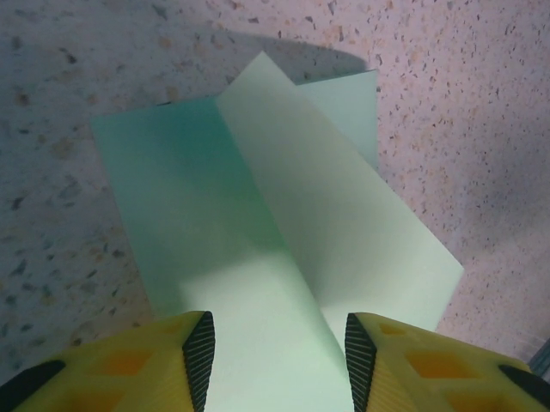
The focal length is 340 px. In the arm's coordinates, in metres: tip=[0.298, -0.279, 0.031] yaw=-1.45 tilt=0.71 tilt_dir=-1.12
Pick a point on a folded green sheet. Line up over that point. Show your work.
Folded green sheet: at (259, 233)
Where the gripper would land: (240, 298)
Gap right in the image ≈ 0.008 m
Gap up in the image ≈ 0.021 m
Image right, in the arm's axes = (cos(yaw), sin(yaw)) = (cos(-1.45), sin(-1.45)) = (0.121, -0.993)
Image up, in the arm's axes = (-sin(yaw), cos(yaw)) = (0.993, 0.121)
Move = gap right × image right + gap up × image up = 0.008 × (0.121, -0.993) + 0.021 × (0.993, 0.121) = (0.022, -0.005) m
Target = tip + move = (0.298, -0.279) + (0.022, -0.005) = (0.320, -0.284) m
Length of the move = √(0.022² + (-0.005)²) = 0.023 m
Lined up to begin with (within 0.02 m)? 0.023 ≥ 0.02, so no
